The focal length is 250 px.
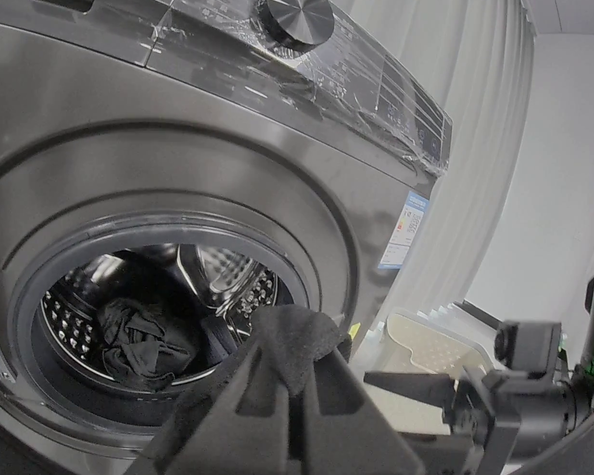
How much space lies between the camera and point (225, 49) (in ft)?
0.425

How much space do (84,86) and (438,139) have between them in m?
0.379

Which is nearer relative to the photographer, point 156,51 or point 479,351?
point 156,51

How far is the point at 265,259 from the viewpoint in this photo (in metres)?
0.232

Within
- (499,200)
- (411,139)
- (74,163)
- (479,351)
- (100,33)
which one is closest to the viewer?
(100,33)

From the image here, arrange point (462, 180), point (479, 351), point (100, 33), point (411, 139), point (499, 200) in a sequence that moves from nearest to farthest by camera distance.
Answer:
point (100, 33)
point (411, 139)
point (479, 351)
point (462, 180)
point (499, 200)

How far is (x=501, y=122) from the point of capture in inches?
50.50

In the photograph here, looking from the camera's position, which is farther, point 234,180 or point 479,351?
point 479,351

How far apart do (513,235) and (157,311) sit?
2582 mm

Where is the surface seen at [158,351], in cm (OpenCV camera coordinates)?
(-20.1, 17.6, 33.4)

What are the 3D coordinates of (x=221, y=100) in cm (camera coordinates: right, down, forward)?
(-5.2, -9.1, 14.7)

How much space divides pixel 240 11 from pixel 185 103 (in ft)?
0.242

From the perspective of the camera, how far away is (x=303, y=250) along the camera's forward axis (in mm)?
263

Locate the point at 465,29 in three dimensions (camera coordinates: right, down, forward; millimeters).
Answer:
(824, -937, 774)

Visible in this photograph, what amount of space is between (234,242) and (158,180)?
79mm

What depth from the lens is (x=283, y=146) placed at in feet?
0.615

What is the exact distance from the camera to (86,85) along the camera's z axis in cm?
10.2

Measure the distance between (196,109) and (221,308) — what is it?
0.546 m

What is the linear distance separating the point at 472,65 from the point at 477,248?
1454 millimetres

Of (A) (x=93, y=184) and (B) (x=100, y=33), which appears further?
(A) (x=93, y=184)

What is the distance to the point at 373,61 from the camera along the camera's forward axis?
0.647ft

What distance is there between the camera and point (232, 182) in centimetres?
19.0

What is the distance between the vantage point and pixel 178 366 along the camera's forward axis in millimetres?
372
